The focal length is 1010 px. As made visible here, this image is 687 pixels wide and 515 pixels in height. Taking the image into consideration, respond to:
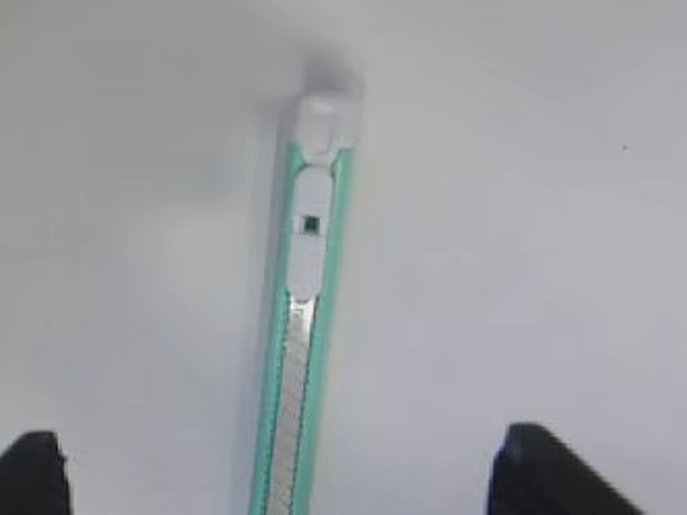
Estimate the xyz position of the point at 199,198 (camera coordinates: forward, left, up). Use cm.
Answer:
(25.5, 3.7, 1.5)

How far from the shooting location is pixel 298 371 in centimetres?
25.8

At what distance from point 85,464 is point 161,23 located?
0.393ft

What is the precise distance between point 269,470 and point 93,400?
0.166 ft

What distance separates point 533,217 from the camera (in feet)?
0.829

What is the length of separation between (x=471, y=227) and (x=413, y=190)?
0.017m

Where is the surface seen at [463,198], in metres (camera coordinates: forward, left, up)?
(0.252, -0.029, 0.015)

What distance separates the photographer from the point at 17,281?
0.262 meters

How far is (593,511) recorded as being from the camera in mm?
97

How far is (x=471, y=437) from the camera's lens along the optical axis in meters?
0.267

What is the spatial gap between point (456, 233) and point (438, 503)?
73mm

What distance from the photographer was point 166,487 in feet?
0.895

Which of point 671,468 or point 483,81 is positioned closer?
point 483,81

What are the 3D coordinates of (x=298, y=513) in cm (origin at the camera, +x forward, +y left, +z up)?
(26.7, 1.2, -6.8)

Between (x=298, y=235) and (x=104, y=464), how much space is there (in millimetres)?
87

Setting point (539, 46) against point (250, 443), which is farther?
point (250, 443)

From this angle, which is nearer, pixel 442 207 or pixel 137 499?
pixel 442 207

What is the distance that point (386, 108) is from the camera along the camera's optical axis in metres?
0.248

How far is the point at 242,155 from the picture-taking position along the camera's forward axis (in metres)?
0.252

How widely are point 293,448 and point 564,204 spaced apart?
92mm

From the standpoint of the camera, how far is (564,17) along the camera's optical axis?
242 millimetres
